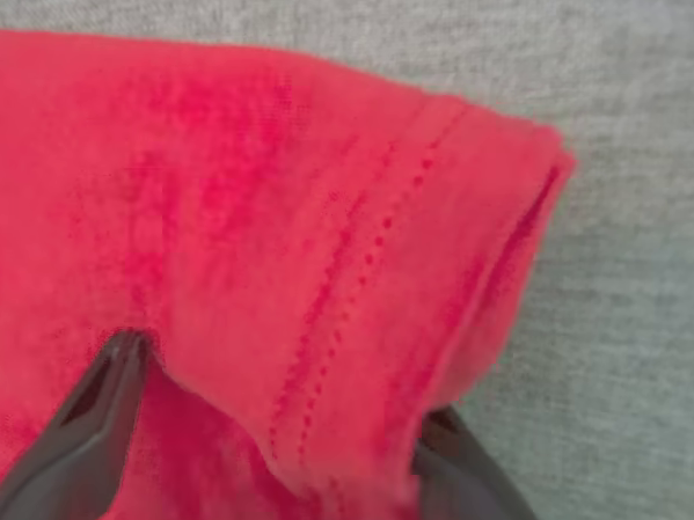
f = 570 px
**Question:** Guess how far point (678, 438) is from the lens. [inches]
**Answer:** It's roughly 3.5 in from the lens.

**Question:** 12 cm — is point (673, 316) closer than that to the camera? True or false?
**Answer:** true

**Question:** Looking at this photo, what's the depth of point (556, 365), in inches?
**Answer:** I'd estimate 3.6 in.

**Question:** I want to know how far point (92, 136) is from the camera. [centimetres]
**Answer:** It's roughly 10.2 cm from the lens.

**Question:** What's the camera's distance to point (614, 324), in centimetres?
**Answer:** Depth: 8.8 cm.

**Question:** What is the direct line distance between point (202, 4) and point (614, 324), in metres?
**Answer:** It comes to 0.083 m.

